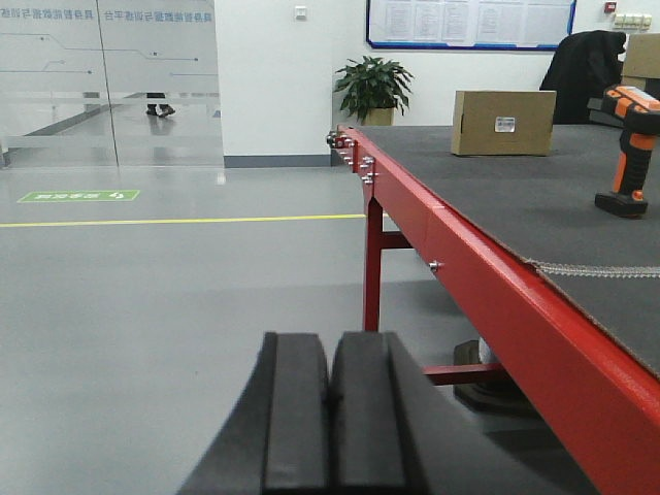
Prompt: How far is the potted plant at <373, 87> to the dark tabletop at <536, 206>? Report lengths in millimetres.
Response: 3365

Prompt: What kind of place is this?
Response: It is an indoor work area with a smooth grey floor and white walls.

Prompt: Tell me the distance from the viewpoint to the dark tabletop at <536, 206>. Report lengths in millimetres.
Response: 824

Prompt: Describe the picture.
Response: A red-framed table with a dark top holds a cardboard box and an orange and black handheld device, with a leafy plant and a white wall behind.

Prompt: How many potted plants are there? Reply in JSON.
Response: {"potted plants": 1}

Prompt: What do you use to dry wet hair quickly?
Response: A hair dryer

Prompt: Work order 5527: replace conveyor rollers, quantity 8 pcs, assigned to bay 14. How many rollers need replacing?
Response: The work order calls for 8 pcs.

